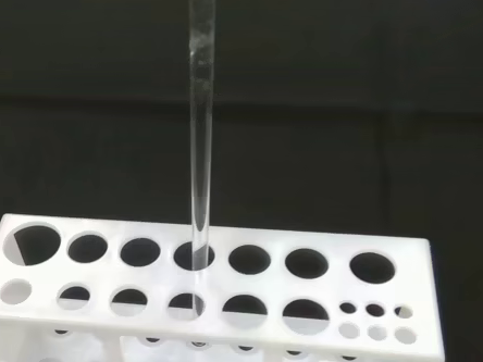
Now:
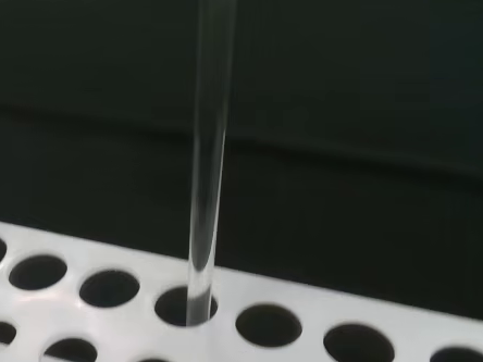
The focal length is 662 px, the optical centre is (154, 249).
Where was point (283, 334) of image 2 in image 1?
[259, 263]
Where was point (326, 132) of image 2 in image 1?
[250, 82]
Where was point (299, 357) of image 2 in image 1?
[272, 276]
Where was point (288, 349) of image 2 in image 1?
[265, 272]
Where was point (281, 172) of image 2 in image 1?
[221, 123]
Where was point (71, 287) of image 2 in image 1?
[114, 255]
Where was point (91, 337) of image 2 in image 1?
[139, 286]
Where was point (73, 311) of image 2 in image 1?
[121, 271]
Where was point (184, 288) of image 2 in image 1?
[189, 244]
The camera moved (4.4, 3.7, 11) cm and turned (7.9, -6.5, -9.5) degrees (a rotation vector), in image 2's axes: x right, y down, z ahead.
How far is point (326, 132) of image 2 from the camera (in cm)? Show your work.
Match in image 1: (250, 82)
Lens distortion: small
With the camera's turn undone = (250, 82) rotated by (-7.9, 6.5, 9.5) degrees = (344, 197)
Disparity in y = 197 - 132 = 65 px
Pixels from centre = 197 - 249 = -52 px
Depth = (focal length * move down - pixels from centre * move ahead) / disparity = (662 * 3.7 - (-52) * 11) / 65 = (2449.4 - (-572)) / 65 = 3021.4 / 65 = 46.5 cm
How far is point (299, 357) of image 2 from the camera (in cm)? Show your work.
Match in image 1: (272, 276)
Lens distortion: small
With the camera's turn undone = (272, 276) rotated by (-7.9, 6.5, 9.5) degrees = (340, 397)
Disparity in x = 340 - 299 = 41 px
Pixels from centre = 340 - 154 = 186 px
Depth = (focal length * move right - pixels from centre * move ahead) / disparity = (662 * 4.4 - 186 * 11) / 41 = (2912.8 - 2046) / 41 = 866.8 / 41 = 21.1 cm
